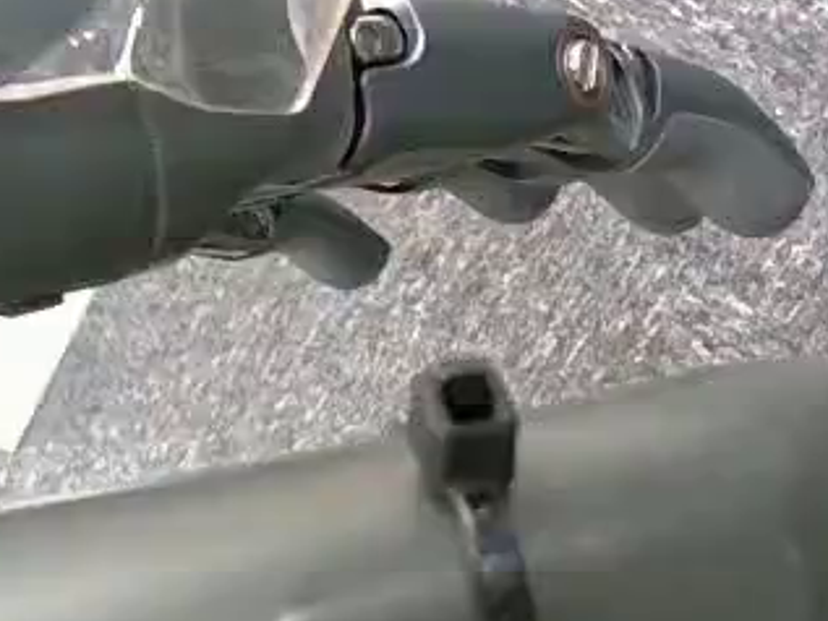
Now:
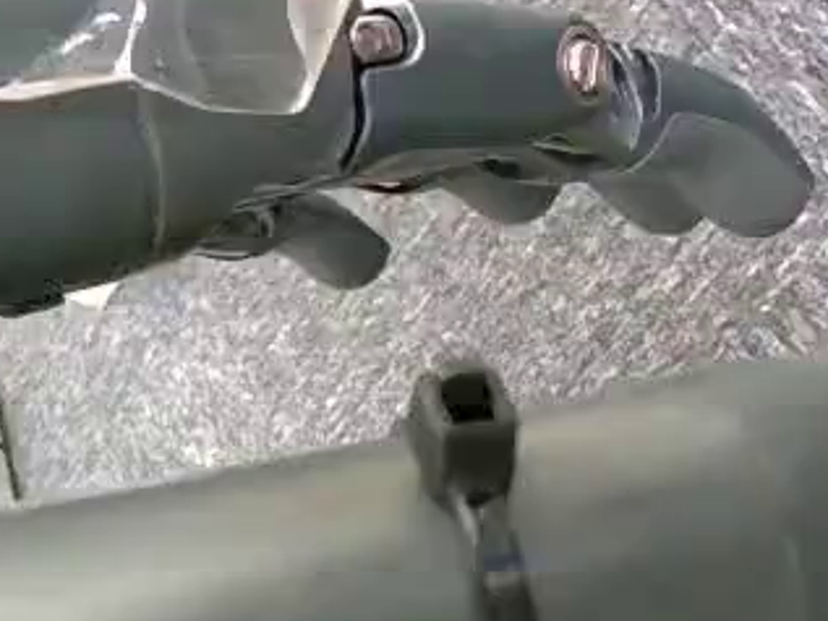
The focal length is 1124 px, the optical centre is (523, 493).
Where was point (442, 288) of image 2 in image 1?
[337, 384]
